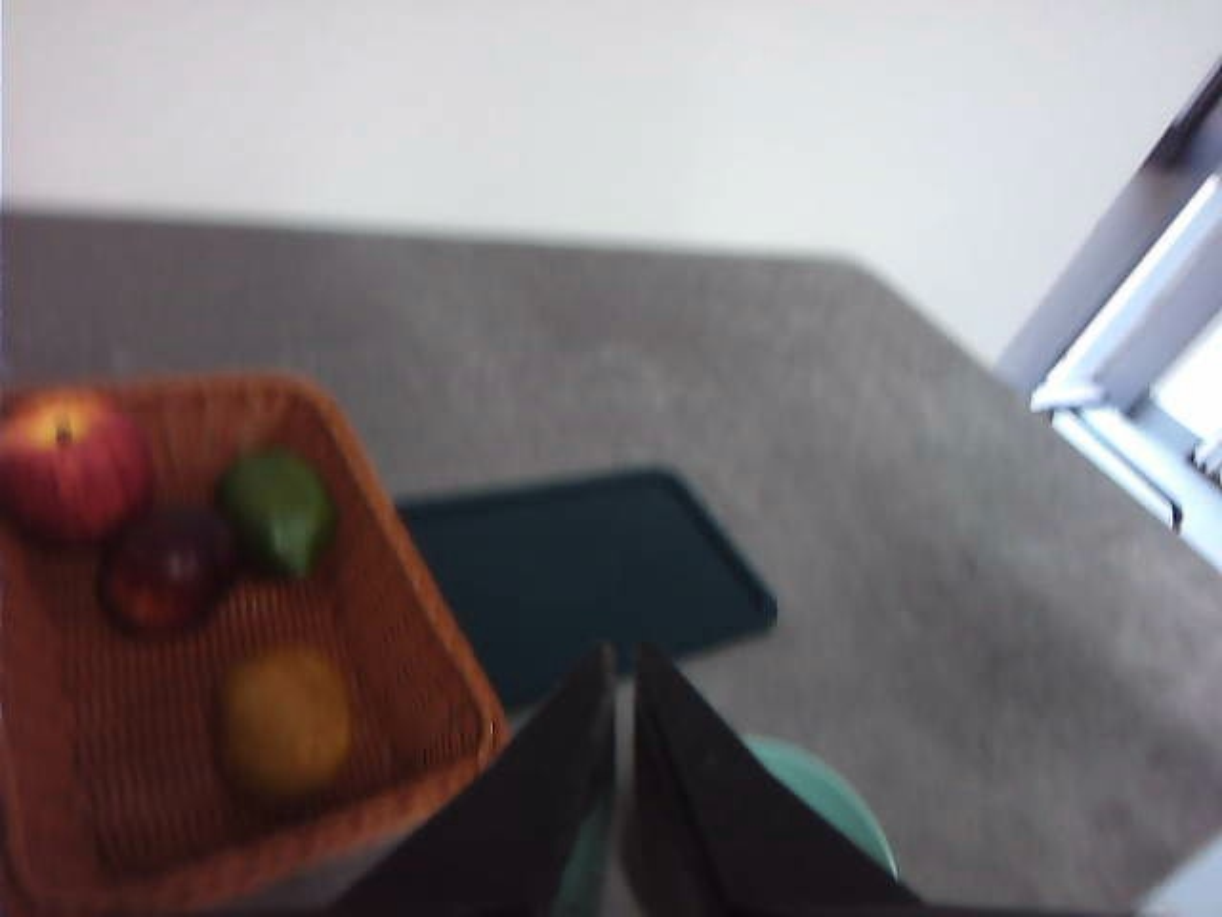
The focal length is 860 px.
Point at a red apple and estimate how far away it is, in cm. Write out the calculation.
Location: (73, 467)
Edge pixels: (76, 390), (76, 541)
Apparent size = 541 - 390 = 151 px
True size ≈ 7.5 cm
Distance from the camera = focal length × true size / apparent size = 860 × 7.5 / 151 = 42.7 cm
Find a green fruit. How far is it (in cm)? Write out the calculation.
Location: (277, 511)
Edge pixels: (249, 454), (314, 566)
Apparent size = √((314 - 249)² + (566 - 454)²) = 129 px
True size ≈ 7.2 cm
Distance from the camera = focal length × true size / apparent size = 860 × 7.2 / 129 = 48.0 cm
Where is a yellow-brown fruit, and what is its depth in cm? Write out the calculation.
Location: (281, 719)
Edge pixels: (278, 647), (293, 798)
Apparent size = √((293 - 278)² + (798 - 647)²) = 152 px
True size ≈ 7.1 cm
Distance from the camera = focal length × true size / apparent size = 860 × 7.1 / 152 = 40.2 cm
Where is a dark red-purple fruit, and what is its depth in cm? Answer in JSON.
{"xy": [167, 566], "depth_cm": 40.1}
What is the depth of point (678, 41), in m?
0.860
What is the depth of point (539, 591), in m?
0.554
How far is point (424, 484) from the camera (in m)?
0.591
